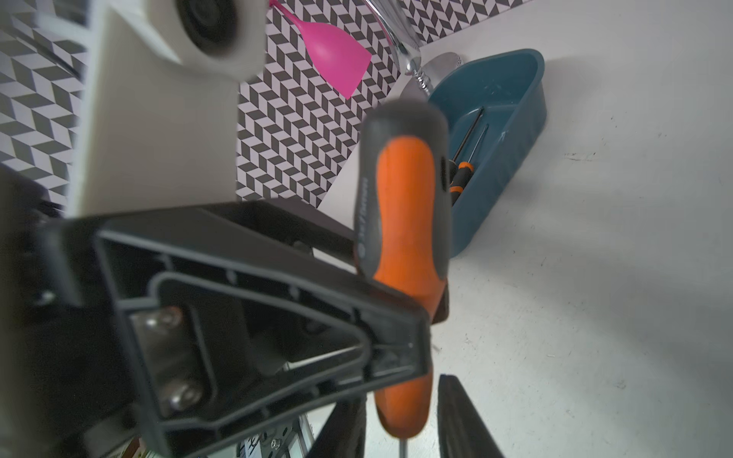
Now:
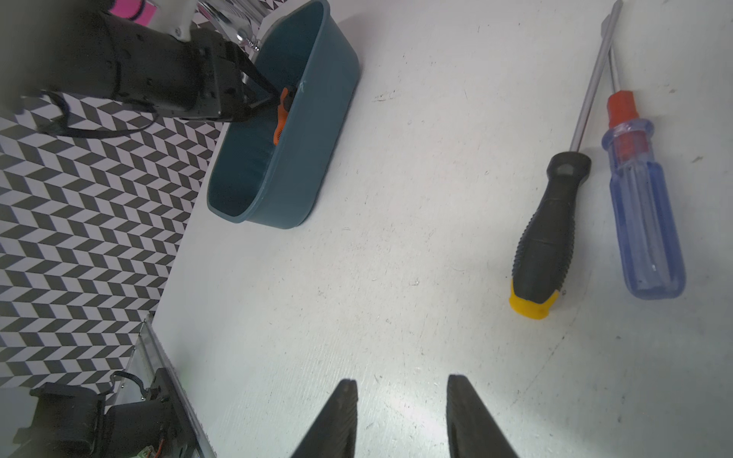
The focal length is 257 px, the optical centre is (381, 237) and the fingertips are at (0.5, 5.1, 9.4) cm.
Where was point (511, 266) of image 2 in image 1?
out of view
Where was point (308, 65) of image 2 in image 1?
[512, 117]
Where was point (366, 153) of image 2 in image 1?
[548, 210]
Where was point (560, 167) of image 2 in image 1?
out of view
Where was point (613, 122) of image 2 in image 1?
out of view
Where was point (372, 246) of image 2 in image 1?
[549, 317]
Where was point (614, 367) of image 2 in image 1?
out of view
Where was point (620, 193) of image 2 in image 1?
out of view
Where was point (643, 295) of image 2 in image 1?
out of view
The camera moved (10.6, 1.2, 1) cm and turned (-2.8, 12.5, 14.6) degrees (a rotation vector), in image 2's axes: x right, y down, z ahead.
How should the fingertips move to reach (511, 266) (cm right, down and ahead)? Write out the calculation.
In image 1: out of view, so can't triangulate
Depth by eye ≈ 15.7 cm
Right of the camera ≈ 7.9 cm
Down from the camera ≈ 1.6 cm
Offset = (right, down, depth) - fingertips = (7.9, 1.6, 15.7) - (0.5, 5.1, 9.4) = (7.4, -3.5, 6.3) cm
Would the fingertips close on that exact spot? no
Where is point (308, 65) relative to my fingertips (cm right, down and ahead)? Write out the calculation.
In image 1: (512, 117)
Lens distortion: small
With the camera's turn undone = (512, 117) rotated by (2.8, -12.5, -14.6) degrees = (417, 89)
Parallax in x = 417 - 308 = 109 px
Pixels from centre = 417 - 381 = 36 px
Depth = (focal length × move right - pixels from centre × move ahead) / parallax = (257 × 10.6 - 36 × 1) / 109 = (2724.2 - 36) / 109 = 2688.2 / 109 = 24.7 cm
Right of the camera ≈ -7.1 cm
Down from the camera ≈ -15.7 cm
Offset = (right, down, depth) - fingertips = (-7.1, -15.7, 24.7) - (0.5, 5.1, 9.4) = (-7.6, -20.8, 15.3) cm
Would the fingertips close on that exact spot? no
